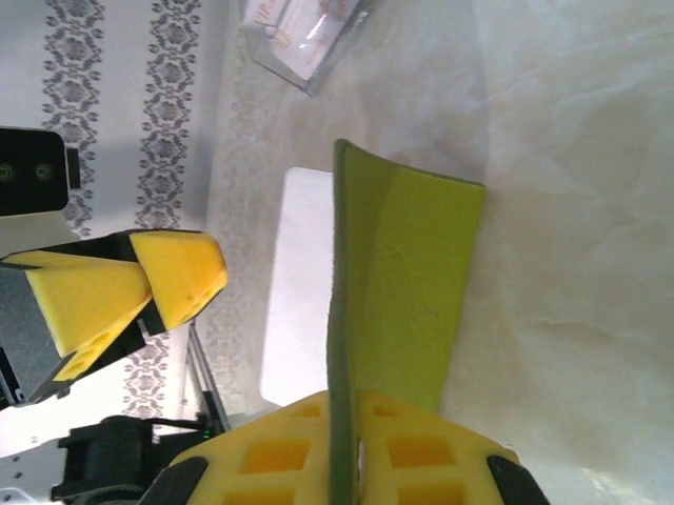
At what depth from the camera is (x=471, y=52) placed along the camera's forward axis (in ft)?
0.513

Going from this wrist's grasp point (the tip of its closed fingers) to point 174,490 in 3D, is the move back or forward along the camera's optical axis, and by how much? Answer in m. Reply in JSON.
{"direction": "back", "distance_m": 0.038}

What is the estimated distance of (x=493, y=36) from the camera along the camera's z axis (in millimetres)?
147

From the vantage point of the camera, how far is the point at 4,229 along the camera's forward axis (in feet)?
0.642

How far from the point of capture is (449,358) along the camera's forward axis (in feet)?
0.502

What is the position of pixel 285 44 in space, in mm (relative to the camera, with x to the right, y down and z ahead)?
(-33, -136, 263)

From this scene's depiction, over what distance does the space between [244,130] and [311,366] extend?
38.2 centimetres

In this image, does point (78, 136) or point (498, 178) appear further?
point (78, 136)

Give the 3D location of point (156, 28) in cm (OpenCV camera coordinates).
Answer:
(-28.2, -35.6, 63.9)

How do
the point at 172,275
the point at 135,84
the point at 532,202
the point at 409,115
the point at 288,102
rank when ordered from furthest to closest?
the point at 135,84
the point at 288,102
the point at 172,275
the point at 409,115
the point at 532,202

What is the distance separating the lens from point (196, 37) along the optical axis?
66.5 centimetres

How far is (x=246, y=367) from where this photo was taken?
405 millimetres

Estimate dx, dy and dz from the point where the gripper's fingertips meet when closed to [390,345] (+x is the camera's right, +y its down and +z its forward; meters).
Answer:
(0.015, -0.009, 0.028)

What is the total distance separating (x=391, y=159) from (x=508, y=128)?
7.0 cm

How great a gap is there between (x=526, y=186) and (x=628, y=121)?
0.032 meters

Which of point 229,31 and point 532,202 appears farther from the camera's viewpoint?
point 229,31

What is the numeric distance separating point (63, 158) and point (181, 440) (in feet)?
1.128

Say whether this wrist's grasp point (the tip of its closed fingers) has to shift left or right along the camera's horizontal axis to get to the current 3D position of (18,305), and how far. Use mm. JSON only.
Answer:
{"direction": "left", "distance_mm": 119}

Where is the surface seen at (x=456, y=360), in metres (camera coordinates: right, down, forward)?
(0.044, 0.038, 0.153)

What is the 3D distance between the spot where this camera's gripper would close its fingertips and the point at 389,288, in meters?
0.037

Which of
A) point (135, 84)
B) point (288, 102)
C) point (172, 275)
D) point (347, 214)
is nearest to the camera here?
point (347, 214)

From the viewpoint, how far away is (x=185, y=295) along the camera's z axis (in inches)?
8.41

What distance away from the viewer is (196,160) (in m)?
0.704

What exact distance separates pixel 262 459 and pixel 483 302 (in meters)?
0.099

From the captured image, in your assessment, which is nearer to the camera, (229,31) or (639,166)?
(639,166)

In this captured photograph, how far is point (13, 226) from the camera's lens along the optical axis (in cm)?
19.9

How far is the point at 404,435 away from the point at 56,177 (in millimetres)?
227
